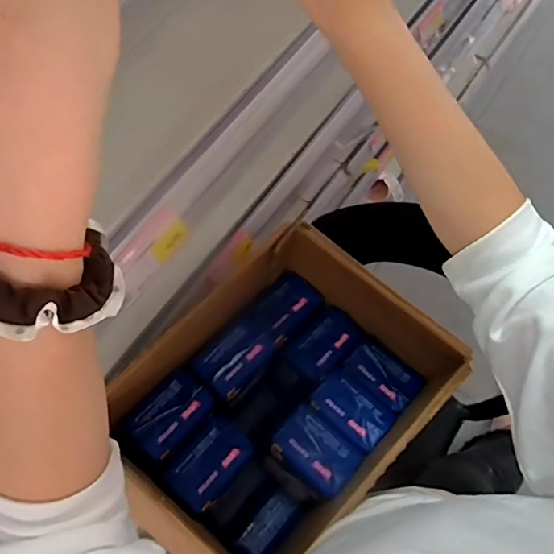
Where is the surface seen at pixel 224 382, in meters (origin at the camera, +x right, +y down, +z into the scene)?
(-0.057, 0.114, 0.553)

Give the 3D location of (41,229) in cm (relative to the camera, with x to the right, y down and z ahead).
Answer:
(-7.8, -1.6, 17.0)

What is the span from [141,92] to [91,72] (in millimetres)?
314

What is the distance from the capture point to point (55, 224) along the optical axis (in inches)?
6.71

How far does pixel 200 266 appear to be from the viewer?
0.59 metres

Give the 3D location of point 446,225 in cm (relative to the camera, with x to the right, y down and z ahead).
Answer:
(11.7, -3.5, 35.3)

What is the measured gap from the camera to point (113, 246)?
38.4 centimetres

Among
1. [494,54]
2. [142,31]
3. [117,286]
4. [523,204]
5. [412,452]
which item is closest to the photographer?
[117,286]

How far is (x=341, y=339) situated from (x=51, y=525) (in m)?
0.42

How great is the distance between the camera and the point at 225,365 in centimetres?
55.8

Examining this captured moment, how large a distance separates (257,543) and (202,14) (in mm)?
572

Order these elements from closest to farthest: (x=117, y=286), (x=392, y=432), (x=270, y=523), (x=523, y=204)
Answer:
(x=117, y=286) < (x=523, y=204) < (x=392, y=432) < (x=270, y=523)

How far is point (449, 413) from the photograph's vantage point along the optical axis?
2.887ft

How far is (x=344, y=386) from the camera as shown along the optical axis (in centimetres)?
57.4

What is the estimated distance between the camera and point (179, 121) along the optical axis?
18.42 inches

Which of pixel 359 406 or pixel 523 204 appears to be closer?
pixel 523 204

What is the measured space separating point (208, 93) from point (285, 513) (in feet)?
1.63

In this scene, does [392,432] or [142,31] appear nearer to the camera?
[142,31]

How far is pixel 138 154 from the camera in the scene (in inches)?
18.52

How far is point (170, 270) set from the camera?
574mm

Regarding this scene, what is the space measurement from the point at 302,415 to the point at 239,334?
116mm

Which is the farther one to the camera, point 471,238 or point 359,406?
point 359,406

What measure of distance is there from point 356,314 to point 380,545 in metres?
0.34
